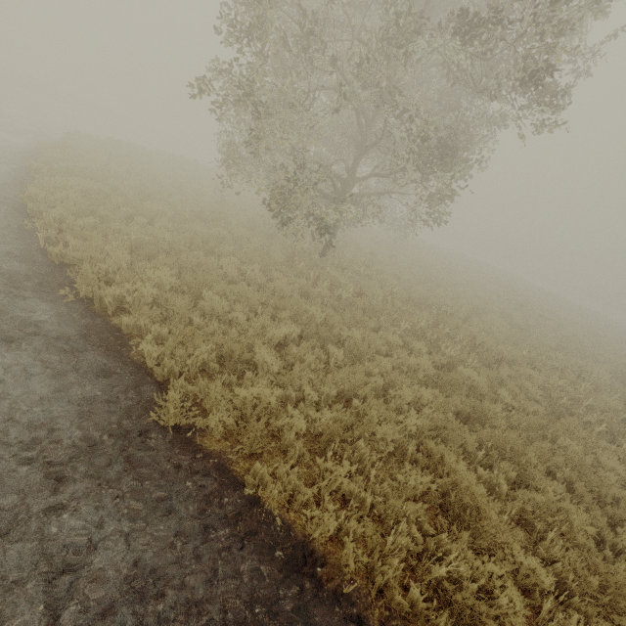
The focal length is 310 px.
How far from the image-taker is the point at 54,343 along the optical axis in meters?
4.79

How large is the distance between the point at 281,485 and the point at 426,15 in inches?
521

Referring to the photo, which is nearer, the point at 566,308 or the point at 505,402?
the point at 505,402

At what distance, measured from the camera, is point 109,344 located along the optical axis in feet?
16.9

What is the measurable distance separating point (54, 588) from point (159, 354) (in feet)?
9.76

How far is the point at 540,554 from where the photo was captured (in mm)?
4270

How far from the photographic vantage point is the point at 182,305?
591 cm

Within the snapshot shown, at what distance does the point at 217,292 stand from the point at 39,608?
5477 mm

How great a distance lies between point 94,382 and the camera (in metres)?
4.43

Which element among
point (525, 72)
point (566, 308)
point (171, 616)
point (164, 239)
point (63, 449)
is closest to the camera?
point (171, 616)

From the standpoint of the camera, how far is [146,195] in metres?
12.1

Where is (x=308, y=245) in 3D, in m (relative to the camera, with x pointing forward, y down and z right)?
(13.91, -2.98, -0.20)

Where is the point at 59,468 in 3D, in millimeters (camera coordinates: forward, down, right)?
(3355, 1662, -2721)

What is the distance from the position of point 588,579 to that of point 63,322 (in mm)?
8299

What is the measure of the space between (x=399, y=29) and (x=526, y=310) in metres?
17.5

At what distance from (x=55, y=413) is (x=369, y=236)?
24.7 m

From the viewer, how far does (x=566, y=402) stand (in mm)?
9336

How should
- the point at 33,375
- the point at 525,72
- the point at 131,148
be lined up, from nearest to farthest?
the point at 33,375 < the point at 525,72 < the point at 131,148

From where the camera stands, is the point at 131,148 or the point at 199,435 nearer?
the point at 199,435

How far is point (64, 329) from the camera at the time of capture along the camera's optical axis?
5133 mm

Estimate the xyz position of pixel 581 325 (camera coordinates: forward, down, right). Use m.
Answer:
(22.69, 0.89, 19.46)

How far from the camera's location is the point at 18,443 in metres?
3.43

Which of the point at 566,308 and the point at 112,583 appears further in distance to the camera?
the point at 566,308
